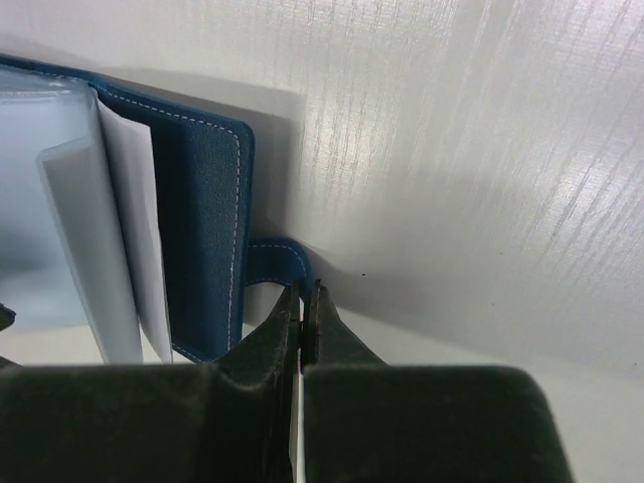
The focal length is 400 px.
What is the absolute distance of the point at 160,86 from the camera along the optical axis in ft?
0.437

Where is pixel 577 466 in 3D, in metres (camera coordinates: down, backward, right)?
(0.086, -0.151, 0.098)

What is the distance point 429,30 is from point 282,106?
1.85 inches

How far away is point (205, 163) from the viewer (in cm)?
12.3

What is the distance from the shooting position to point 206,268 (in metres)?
0.141

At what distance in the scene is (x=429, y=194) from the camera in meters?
0.119

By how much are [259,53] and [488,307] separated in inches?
4.25

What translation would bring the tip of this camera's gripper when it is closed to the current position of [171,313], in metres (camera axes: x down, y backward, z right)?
(0.009, -0.013, -0.057)

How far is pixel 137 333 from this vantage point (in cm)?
15.1

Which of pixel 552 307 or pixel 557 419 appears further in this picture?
pixel 557 419

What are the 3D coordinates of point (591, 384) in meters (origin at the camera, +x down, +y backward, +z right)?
(0.048, -0.131, 0.090)

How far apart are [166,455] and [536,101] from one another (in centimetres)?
10.8

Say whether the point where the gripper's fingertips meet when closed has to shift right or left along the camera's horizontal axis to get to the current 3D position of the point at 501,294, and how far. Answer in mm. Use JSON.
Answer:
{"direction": "right", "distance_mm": 63}

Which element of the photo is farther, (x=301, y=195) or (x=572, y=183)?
(x=301, y=195)

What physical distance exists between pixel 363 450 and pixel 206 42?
125mm

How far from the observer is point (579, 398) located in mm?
136

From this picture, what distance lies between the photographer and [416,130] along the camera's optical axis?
112 millimetres

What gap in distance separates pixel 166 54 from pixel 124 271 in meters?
0.074

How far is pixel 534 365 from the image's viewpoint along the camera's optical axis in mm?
135

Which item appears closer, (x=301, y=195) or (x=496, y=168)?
(x=496, y=168)

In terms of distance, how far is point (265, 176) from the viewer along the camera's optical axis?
5.34 inches

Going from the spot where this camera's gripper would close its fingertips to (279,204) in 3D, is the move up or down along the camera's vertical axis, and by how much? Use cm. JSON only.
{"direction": "up", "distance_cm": 3.3}

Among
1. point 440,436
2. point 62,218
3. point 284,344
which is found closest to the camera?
point 440,436

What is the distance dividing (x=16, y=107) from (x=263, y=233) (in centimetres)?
8.6

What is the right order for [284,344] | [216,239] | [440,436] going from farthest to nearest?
[216,239]
[284,344]
[440,436]

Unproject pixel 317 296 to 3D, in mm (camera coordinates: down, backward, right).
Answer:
(17, -131, -2)

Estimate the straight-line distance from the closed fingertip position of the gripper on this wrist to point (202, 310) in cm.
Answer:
4.1
